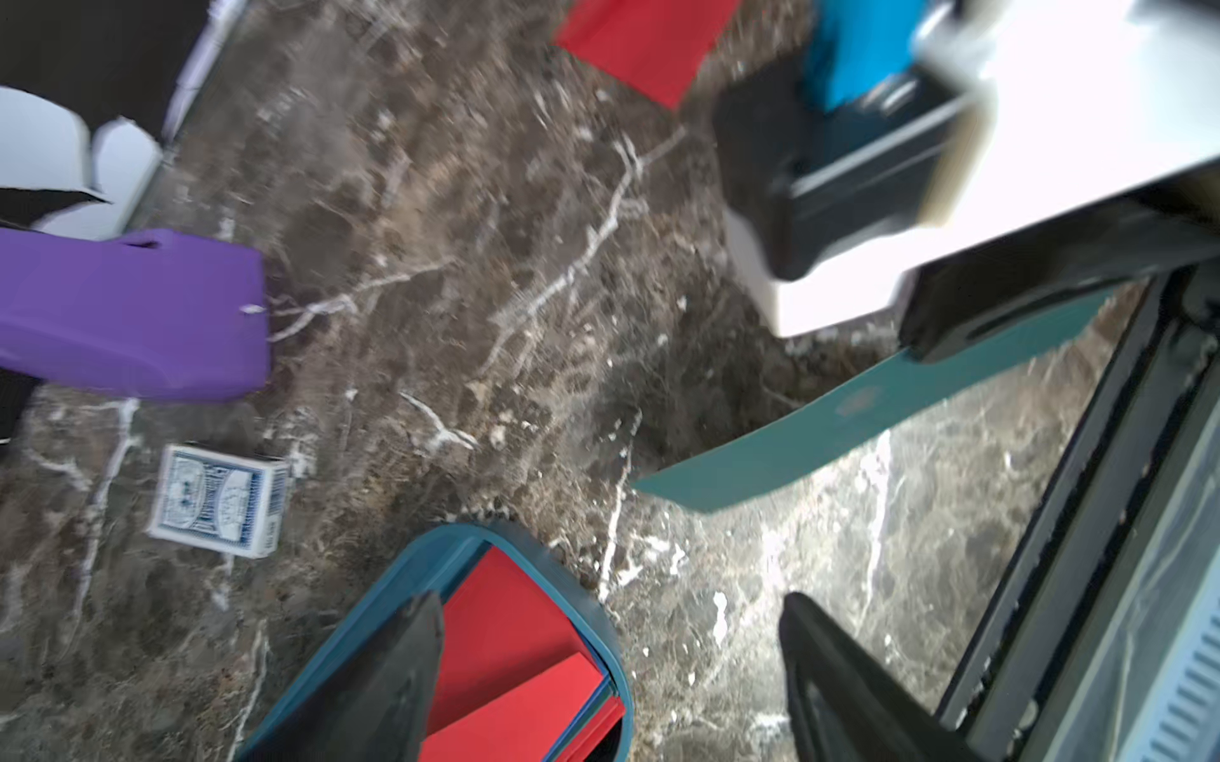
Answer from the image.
- What is the longest measurement of the card pack at (217, 502), in mm? Leave out the unit.
= 97
- Say the depth of the card pack at (217, 502). Measure in mm. Leave out the unit.
= 318
